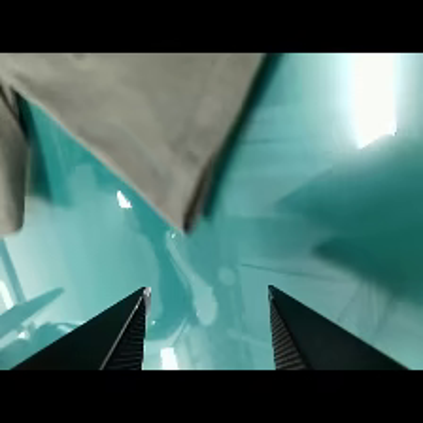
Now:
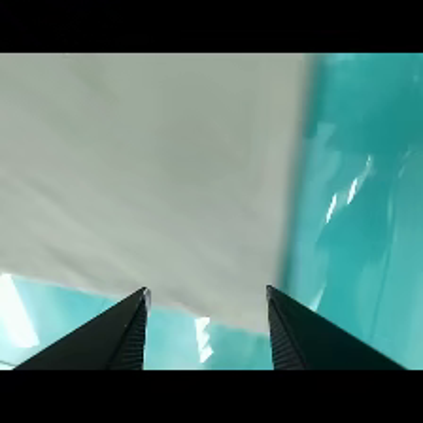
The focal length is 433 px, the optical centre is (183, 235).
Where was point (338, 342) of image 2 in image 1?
on the gripper
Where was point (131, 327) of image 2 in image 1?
on the gripper
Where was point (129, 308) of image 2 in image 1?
on the gripper
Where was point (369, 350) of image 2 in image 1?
on the gripper
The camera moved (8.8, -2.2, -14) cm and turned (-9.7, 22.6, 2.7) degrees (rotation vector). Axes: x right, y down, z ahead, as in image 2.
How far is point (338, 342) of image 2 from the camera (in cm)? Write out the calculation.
In image 1: it moves with the camera, so can't triangulate
Depth by eye ~ 11.5 cm
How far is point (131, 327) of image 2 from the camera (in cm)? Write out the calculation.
In image 1: it moves with the camera, so can't triangulate
Depth by eye ~ 13.9 cm
